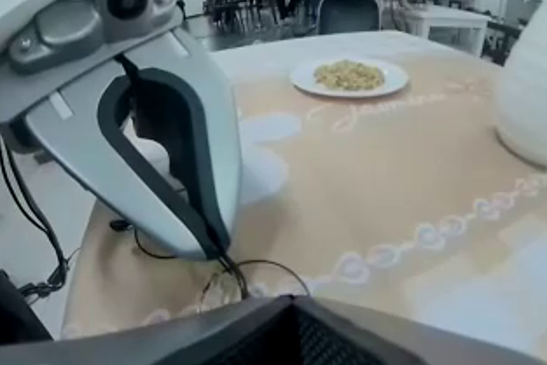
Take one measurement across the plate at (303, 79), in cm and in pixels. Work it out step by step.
Actual size ≈ 15.5 cm
Edge pixels: (290, 76), (408, 76)
Apparent size = 408 - 290 = 118 px
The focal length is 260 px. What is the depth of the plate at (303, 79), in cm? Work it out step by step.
Depth = focal length * actual size / apparent size = 260 * 15.5 / 118 = 34.2 cm
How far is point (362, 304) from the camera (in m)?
0.115
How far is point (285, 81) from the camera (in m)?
0.354
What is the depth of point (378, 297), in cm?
11.6
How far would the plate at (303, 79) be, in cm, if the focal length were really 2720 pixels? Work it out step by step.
Depth = focal length * actual size / apparent size = 2720 * 15.5 / 118 = 357.3 cm
